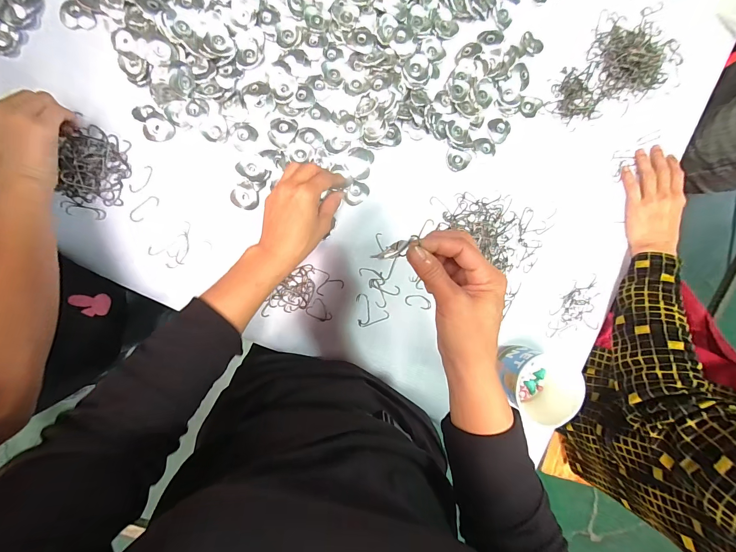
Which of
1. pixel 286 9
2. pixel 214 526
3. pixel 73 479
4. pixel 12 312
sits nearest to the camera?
pixel 214 526

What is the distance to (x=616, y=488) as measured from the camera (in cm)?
53.2

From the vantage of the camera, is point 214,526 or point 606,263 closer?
point 214,526

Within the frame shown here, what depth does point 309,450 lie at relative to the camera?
264 millimetres

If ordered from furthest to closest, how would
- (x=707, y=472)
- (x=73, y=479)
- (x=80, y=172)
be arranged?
(x=80, y=172) > (x=707, y=472) > (x=73, y=479)

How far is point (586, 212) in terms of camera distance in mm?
491

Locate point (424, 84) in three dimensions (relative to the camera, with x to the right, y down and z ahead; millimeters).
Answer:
(79, -266, 439)

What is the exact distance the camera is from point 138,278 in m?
0.401

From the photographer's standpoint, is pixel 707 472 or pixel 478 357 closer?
pixel 478 357

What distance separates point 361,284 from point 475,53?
362mm

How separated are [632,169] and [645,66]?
0.145 meters

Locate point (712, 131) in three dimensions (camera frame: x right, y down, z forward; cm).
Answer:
(69.7, -29.3, 64.1)

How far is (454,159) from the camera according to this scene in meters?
0.457

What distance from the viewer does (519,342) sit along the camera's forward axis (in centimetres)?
47.9

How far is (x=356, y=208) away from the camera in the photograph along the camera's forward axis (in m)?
0.441

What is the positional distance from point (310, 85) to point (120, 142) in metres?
0.254

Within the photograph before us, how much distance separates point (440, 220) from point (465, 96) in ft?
0.583

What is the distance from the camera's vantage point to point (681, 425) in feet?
1.186

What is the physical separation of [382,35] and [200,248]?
0.379m

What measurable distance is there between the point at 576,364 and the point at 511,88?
1.379 ft

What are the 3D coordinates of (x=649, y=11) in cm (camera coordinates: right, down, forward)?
(43.6, -41.0, 49.0)

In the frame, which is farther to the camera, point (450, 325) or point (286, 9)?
point (286, 9)

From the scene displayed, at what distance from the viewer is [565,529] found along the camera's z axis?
58.97 inches
